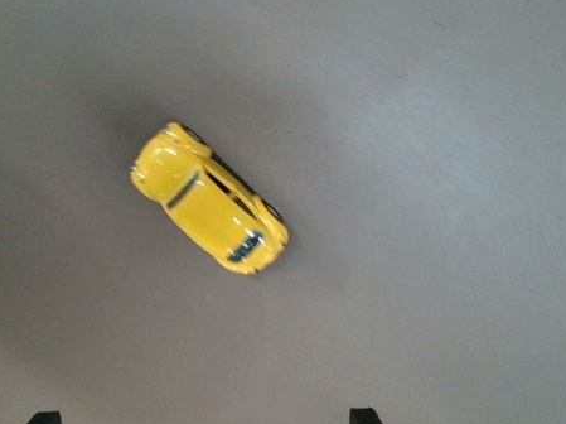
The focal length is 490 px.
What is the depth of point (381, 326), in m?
0.316
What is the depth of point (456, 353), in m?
0.314
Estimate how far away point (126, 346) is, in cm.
34.0
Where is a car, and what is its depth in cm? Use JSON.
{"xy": [177, 172], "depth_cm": 28.4}
